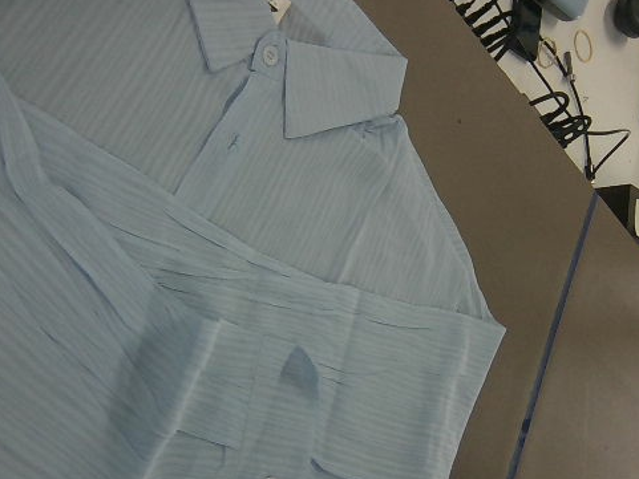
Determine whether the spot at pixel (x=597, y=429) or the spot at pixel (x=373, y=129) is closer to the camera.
I'd say the spot at pixel (x=373, y=129).

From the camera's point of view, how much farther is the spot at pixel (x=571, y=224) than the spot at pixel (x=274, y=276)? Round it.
0.24m behind.

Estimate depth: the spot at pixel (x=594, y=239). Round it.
Approximately 0.67m.

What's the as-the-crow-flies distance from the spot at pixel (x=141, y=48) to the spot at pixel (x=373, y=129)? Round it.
0.18m or so.

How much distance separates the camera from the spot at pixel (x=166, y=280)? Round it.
Somewhere near 0.35m.

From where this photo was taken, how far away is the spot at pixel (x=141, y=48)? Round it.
It's about 0.35m away.

